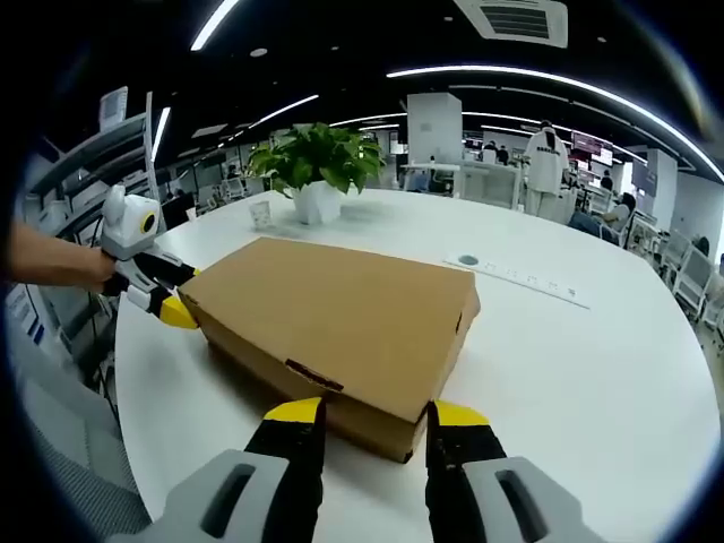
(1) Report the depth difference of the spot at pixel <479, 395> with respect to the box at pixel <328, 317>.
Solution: approx. 4.1 centimetres
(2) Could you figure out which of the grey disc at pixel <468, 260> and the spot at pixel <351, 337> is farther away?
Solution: the grey disc at pixel <468, 260>
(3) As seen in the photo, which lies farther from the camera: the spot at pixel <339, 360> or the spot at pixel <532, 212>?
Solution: the spot at pixel <532, 212>
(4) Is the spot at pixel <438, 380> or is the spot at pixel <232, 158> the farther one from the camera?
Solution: the spot at pixel <232, 158>
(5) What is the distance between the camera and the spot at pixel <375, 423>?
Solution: approx. 11.1 centimetres
